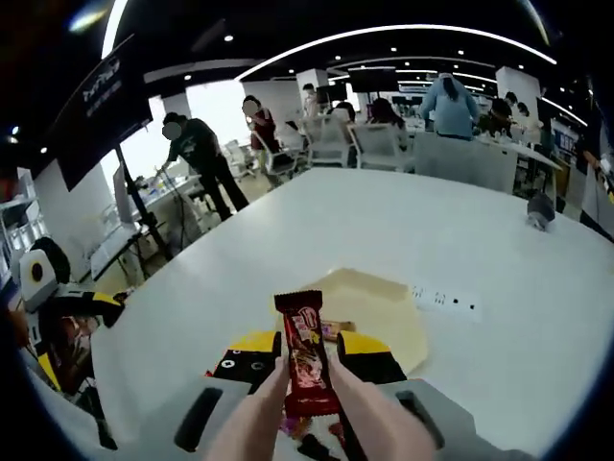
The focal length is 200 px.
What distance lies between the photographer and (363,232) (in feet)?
1.119

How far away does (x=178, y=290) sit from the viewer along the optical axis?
30.3cm

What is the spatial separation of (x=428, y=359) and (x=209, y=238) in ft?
1.485

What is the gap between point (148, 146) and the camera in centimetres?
275.0

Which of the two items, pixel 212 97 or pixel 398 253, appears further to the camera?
pixel 212 97

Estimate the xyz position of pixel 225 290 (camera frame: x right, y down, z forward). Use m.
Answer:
(-0.132, 0.082, 0.292)

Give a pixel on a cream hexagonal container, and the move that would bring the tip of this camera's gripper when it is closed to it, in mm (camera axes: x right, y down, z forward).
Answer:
[389, 305], offset (86, 29, 102)

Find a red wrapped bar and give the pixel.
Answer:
(305, 351)

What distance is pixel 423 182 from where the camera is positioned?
1.498 ft

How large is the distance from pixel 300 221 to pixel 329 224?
0.200ft

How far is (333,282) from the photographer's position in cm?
27.5

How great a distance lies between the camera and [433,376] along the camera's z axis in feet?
0.486

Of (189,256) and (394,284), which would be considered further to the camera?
(189,256)

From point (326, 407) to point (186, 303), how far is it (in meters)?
0.304

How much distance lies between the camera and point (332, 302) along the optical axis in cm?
25.1

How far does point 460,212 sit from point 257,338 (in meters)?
0.439

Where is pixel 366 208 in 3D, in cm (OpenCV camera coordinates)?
(11.2, -5.9, 39.8)

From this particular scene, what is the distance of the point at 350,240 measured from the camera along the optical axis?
332mm

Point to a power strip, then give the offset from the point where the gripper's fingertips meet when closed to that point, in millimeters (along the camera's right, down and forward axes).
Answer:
[445, 297], offset (168, 23, 90)

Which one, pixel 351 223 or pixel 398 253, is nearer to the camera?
pixel 398 253
